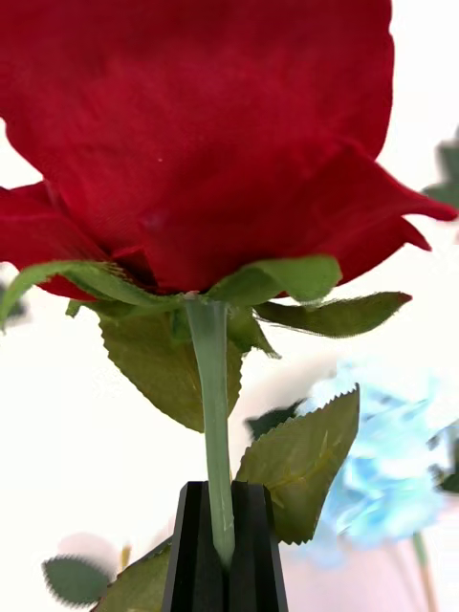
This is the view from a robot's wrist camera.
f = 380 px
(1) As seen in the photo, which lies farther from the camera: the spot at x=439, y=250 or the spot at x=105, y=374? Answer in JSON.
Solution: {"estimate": "spot at x=439, y=250"}
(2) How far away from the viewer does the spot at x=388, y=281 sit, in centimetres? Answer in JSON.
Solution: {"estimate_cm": 31.8}
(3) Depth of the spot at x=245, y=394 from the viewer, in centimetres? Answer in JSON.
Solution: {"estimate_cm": 28.8}
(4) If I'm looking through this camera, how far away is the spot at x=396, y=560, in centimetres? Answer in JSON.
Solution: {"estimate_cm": 27.9}
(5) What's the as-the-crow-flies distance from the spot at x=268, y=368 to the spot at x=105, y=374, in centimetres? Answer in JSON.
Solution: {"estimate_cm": 12.4}
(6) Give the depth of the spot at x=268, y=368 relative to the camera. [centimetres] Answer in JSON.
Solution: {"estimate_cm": 29.4}
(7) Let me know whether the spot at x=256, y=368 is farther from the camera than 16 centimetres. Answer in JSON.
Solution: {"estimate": true}
